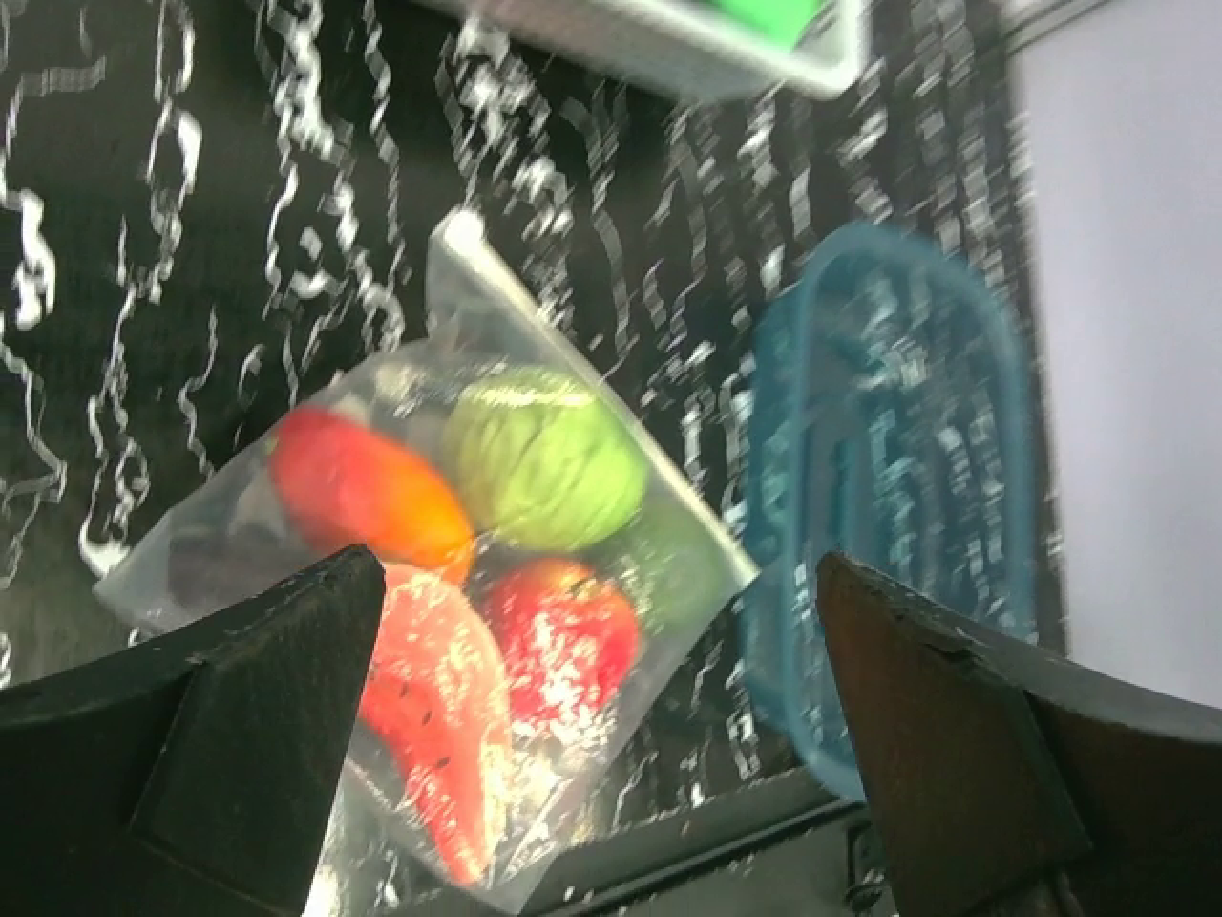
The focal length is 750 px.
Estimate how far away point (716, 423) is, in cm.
49.7
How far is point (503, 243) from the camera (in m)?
0.42
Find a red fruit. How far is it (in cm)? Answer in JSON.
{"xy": [562, 621], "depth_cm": 33.4}
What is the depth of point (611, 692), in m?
0.35
